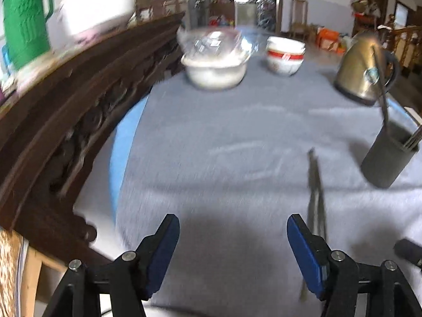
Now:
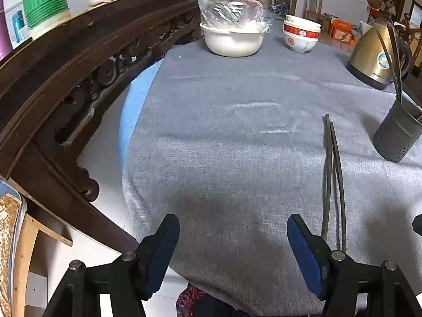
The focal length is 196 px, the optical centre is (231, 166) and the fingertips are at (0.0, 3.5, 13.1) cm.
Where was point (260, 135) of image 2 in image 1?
[244, 181]
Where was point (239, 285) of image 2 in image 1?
[236, 314]
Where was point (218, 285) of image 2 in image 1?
[215, 316]
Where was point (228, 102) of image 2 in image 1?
[212, 146]
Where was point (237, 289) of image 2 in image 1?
out of view
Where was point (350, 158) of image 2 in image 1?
[336, 193]
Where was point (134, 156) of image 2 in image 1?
[125, 209]
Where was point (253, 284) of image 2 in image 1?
[249, 312]
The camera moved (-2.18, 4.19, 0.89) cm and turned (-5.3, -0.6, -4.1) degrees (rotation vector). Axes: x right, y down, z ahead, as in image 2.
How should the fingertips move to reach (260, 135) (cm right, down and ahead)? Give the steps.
Match in image 1: (244, 181)
Lens distortion: small
Corrected for the turn = (244, 181) rotated by (5.3, 0.6, 4.1) degrees = (246, 164)
Shift in y = 164 - 135 = 29 px
Pixels from centre = 164 - 166 = -2 px
Depth = (focal length * move down - pixels from centre * move ahead) / shift = (196 * 4.19 - (-2) * 0.89) / 29 = (821.24 - (-1.78)) / 29 = 823.02 / 29 = 28.4 cm
Right of the camera = (x - centre x) * depth / focal length = (260 - 231) * 28.4 / 196 = 4.2 cm
Down from the camera = (y - centre y) * depth / focal length = (135 - 166) * 28.4 / 196 = -4.5 cm
Offset = (right, down, depth) - fingertips = (4.2, -4.5, 28.4) - (0.0, 3.5, 13.1) = (4.2, -8.0, 15.3) cm
Between the fingers? no
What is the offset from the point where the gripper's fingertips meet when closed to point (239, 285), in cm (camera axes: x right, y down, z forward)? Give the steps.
Match in image 1: (236, 314)
Lens distortion: too large to triangulate
Depth by eye ~ 15.5 cm
Right of the camera ~ 0.7 cm
Down from the camera ~ 10.8 cm
Offset = (right, down, depth) - fingertips = (0.7, 10.8, 15.5) - (0.0, 3.5, 13.1) = (0.7, 7.3, 2.4) cm
Between the fingers? no
